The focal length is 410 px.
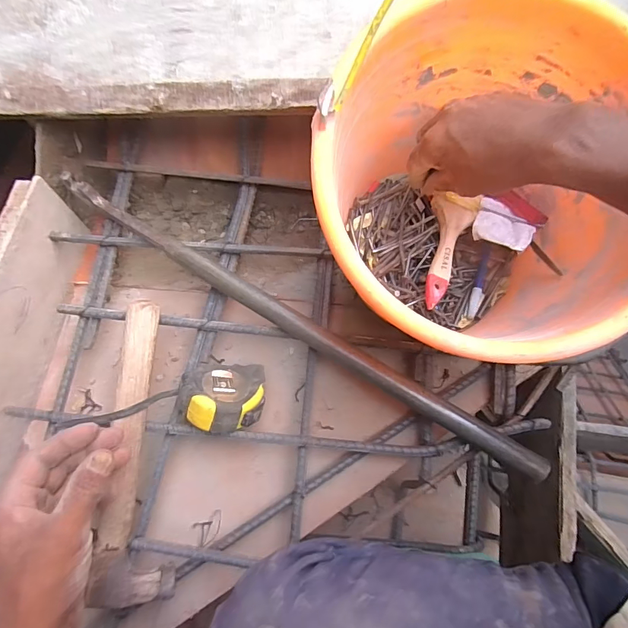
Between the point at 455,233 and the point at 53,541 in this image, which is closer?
the point at 53,541

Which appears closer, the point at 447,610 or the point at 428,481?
the point at 447,610

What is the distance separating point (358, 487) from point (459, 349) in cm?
24.4

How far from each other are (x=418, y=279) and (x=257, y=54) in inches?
11.68

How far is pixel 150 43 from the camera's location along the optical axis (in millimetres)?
441

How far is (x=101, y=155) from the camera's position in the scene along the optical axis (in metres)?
0.56

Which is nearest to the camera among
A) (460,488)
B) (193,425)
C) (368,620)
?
(368,620)

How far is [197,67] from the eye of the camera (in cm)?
44.6

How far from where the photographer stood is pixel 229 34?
0.44 m

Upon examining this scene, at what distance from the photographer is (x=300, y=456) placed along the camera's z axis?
0.44m

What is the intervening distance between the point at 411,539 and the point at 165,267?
542 millimetres

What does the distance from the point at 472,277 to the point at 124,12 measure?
1.548ft

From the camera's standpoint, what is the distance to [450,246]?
0.45m

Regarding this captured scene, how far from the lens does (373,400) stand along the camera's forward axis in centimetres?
48.3

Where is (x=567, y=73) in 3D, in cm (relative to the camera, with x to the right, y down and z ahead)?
(22.6, -21.3, 37.6)

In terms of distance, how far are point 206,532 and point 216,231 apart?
0.39 m

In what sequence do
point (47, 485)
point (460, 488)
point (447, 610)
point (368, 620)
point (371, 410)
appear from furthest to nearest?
point (460, 488)
point (371, 410)
point (47, 485)
point (447, 610)
point (368, 620)

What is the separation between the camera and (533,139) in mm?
306

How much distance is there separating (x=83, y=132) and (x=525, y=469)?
65.0cm

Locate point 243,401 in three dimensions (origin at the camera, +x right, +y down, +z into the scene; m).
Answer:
(-0.074, 0.093, 0.420)

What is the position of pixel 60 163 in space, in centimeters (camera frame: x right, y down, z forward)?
(-31.2, -18.3, 50.3)

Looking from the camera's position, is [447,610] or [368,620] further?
[447,610]

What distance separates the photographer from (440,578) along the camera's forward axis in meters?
0.28
